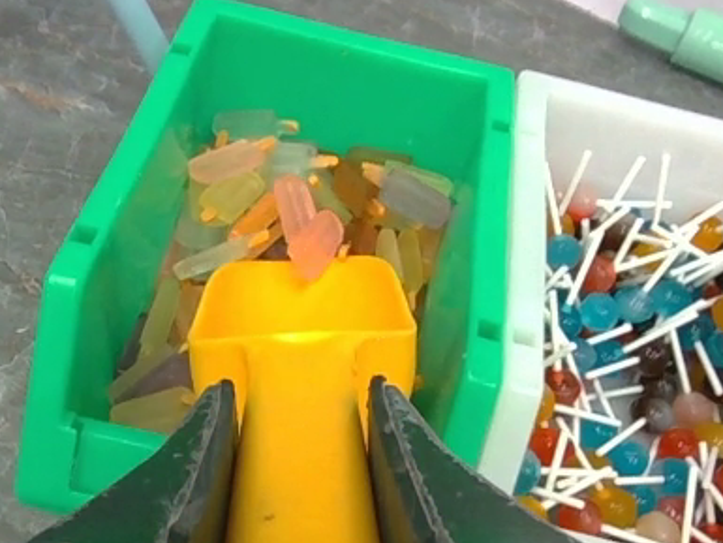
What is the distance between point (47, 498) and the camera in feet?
0.70

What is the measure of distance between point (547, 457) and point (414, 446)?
0.16 m

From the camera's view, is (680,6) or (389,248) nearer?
(389,248)

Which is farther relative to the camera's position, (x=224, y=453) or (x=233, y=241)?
(x=233, y=241)

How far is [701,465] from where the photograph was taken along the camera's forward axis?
0.28 m

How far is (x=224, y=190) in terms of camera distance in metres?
0.29

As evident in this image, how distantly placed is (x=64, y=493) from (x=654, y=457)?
19.7cm

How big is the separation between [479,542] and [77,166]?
0.30 metres

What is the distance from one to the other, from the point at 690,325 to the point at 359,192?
0.13m

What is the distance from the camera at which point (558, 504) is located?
0.25 meters

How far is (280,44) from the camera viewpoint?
296mm

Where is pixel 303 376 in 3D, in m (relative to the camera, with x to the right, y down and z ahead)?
(-0.013, 0.023, 0.173)

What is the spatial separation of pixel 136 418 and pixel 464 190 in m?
0.14

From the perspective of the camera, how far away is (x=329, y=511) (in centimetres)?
12.5

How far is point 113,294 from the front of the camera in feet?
0.77

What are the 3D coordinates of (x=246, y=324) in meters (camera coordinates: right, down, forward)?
(-0.028, 0.013, 0.196)

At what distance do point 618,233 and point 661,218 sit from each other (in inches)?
1.00

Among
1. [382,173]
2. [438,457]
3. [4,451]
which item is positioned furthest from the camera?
[382,173]

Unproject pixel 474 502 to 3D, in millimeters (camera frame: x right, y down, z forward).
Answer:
(13, 26, 92)

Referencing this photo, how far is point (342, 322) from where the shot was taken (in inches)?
7.87

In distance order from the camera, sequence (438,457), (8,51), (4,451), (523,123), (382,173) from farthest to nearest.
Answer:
(8,51) > (382,173) > (523,123) > (4,451) > (438,457)

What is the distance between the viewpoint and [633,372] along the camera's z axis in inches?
11.87

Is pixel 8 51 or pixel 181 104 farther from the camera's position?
pixel 8 51
